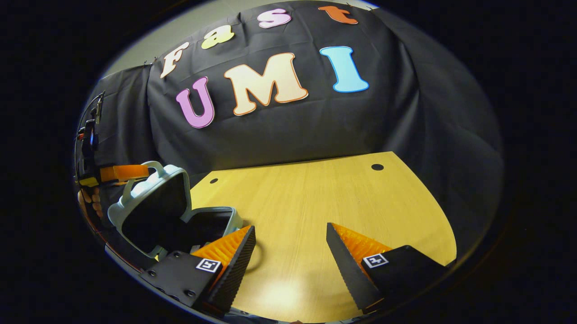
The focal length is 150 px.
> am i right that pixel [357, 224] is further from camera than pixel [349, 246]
yes
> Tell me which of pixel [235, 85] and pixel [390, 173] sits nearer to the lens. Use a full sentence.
The nearer to the camera, of pixel [235, 85] and pixel [390, 173], is pixel [390, 173].
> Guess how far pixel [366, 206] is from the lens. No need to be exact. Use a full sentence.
Looking through the camera, pixel [366, 206] is about 377 millimeters away.
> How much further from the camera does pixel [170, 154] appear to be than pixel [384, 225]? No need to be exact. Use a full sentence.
The depth of pixel [170, 154] exceeds that of pixel [384, 225] by 501 millimeters.
